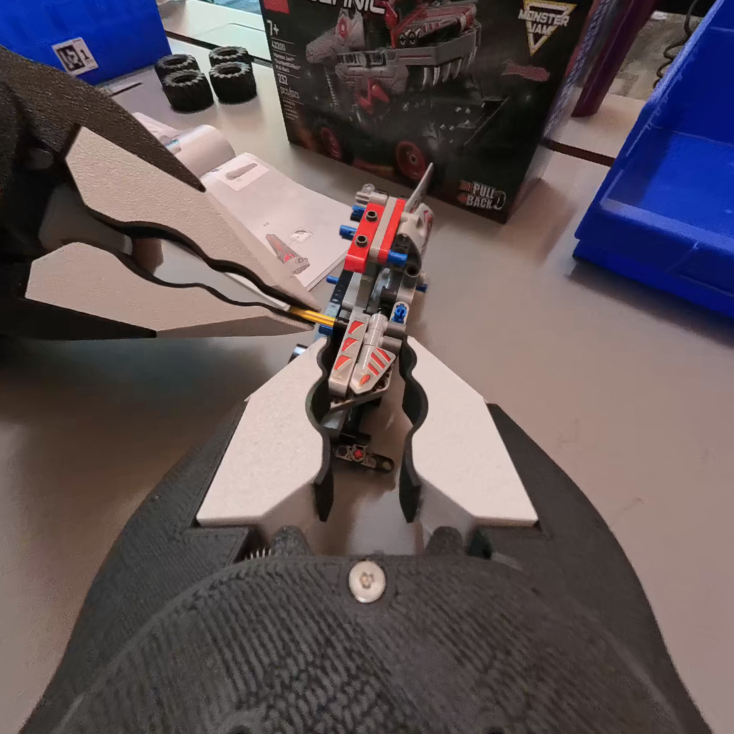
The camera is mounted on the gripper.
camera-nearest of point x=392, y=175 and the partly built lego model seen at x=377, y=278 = the partly built lego model seen at x=377, y=278
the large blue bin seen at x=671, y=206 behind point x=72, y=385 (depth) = 3.0 inches
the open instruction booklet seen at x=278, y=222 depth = 11.1 inches
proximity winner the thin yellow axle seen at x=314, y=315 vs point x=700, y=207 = the thin yellow axle seen at x=314, y=315
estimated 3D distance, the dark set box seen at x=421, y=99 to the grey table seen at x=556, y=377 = 9.2 inches
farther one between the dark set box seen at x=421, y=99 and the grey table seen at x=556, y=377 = the dark set box
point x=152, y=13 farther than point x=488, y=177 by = 7.4 inches
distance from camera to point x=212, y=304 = 5.0 inches
